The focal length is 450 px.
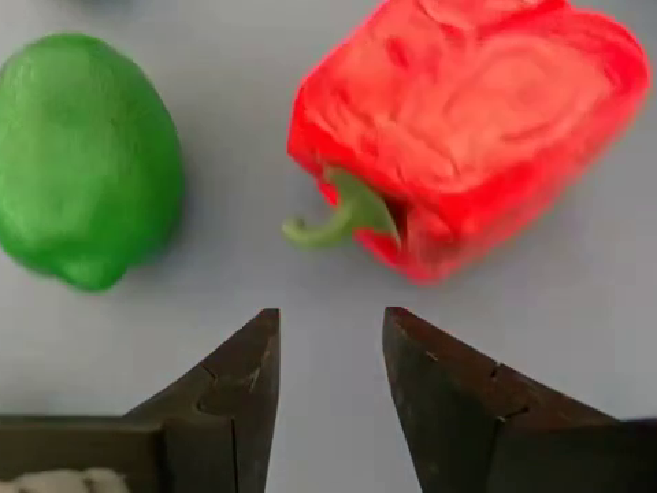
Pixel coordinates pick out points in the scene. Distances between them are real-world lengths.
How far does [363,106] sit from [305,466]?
0.116 m

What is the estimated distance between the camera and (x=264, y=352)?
78 mm

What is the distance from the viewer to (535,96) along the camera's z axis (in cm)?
9.8

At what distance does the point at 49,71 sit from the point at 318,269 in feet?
0.353

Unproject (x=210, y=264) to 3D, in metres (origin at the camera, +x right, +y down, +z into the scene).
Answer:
(-0.046, 0.007, 0.168)

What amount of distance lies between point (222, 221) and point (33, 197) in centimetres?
6.7

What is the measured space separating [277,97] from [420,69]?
9.0 centimetres

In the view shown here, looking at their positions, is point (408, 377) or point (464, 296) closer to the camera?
point (408, 377)

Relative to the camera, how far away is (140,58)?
0.640ft

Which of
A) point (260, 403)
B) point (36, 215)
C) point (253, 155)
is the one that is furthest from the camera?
point (253, 155)

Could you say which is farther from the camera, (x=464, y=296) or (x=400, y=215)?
(x=464, y=296)

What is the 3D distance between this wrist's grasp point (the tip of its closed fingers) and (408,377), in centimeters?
2.7

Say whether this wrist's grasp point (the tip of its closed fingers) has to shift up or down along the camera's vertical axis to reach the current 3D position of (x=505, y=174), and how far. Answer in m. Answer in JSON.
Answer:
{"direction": "up", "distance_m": 0.034}

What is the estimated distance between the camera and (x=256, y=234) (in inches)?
6.61

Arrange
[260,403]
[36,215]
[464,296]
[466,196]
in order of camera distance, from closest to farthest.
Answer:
[260,403], [466,196], [36,215], [464,296]

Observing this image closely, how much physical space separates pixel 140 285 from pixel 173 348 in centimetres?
2.9

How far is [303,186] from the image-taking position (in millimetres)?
169

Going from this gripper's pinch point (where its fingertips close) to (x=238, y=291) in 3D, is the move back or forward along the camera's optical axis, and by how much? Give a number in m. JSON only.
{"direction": "forward", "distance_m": 0.055}

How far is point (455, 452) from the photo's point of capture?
7.1cm

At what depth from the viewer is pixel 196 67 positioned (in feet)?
0.619

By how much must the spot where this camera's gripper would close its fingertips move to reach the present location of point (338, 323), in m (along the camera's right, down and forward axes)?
(0.003, 0.008, 0.046)

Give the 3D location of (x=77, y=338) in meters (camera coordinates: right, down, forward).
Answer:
(-0.102, 0.038, 0.170)

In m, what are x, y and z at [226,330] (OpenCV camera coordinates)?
(-0.038, 0.031, 0.162)

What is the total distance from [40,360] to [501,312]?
0.583ft

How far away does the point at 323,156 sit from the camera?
10.6 cm

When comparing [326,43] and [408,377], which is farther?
[326,43]

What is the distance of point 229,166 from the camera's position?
176 millimetres
